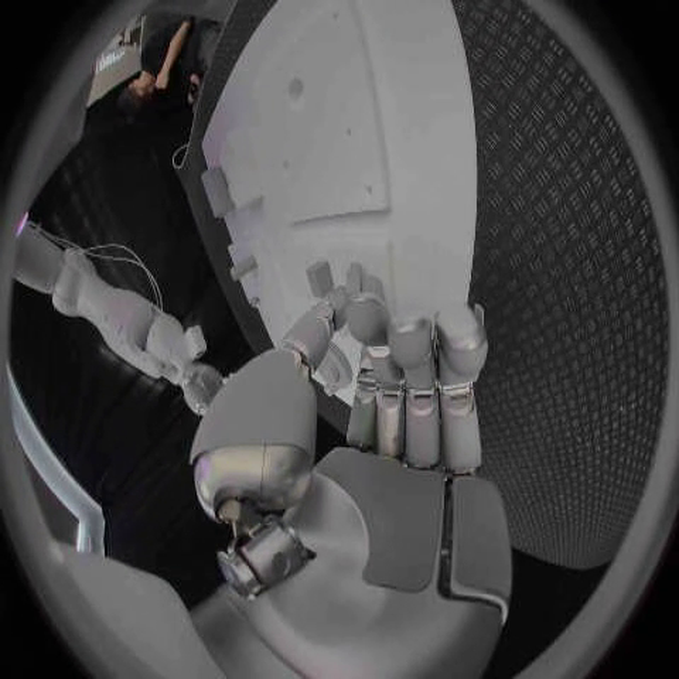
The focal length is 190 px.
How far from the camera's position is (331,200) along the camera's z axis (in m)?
0.121

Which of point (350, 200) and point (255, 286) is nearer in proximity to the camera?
point (350, 200)

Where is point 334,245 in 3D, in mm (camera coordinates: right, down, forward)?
(-6, -59, 144)

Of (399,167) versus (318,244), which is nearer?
(399,167)

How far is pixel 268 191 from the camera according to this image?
0.170 metres

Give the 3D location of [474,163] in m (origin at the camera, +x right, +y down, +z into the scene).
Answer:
(0.062, -0.066, 0.062)

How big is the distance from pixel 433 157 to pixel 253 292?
316 millimetres

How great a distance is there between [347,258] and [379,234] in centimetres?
3.1

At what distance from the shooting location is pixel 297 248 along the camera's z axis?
0.592 ft

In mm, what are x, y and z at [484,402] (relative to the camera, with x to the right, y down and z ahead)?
(114, 40, 127)

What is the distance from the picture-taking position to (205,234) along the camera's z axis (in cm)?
45.2

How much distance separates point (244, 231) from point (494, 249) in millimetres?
304

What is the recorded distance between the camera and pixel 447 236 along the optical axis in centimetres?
9.1

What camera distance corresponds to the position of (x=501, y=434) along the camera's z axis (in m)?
0.125

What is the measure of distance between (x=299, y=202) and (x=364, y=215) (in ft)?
0.201

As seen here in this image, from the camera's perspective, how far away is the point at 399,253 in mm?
117

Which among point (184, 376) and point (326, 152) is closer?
point (326, 152)

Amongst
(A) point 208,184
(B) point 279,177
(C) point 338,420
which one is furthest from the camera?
(C) point 338,420

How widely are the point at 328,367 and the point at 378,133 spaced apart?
0.656 feet

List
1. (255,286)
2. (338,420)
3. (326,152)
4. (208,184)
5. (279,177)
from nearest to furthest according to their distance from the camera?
(326,152) < (279,177) < (208,184) < (255,286) < (338,420)

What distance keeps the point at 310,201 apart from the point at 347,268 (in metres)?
0.052

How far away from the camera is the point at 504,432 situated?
12.2cm

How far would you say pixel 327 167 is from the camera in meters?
0.108
